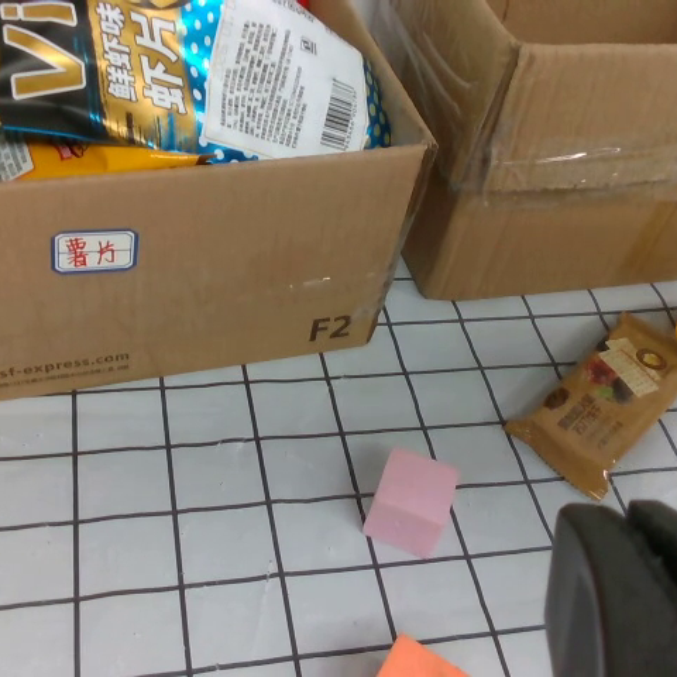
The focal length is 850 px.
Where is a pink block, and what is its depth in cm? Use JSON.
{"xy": [415, 494], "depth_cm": 40.5}
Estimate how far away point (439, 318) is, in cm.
53.5
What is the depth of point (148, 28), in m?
0.369
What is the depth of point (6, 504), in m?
0.414
